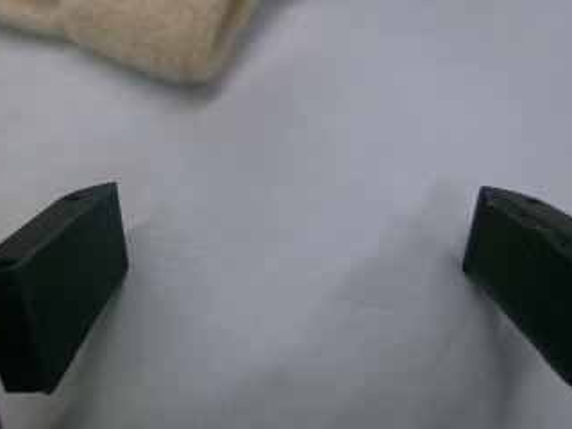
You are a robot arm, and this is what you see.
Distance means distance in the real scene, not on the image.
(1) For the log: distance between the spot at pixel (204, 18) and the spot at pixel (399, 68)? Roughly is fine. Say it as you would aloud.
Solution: Sixty-seven millimetres.
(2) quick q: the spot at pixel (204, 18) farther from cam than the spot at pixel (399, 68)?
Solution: No.
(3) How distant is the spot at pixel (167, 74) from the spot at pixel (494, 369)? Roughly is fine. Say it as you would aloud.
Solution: One hundred seventeen millimetres.
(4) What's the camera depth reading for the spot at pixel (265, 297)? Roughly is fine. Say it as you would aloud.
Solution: Ninety-six millimetres.
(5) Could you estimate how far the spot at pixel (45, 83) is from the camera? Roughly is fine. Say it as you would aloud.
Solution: One hundred twenty millimetres.
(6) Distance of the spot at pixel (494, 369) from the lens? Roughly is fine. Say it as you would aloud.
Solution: Ninety-three millimetres.
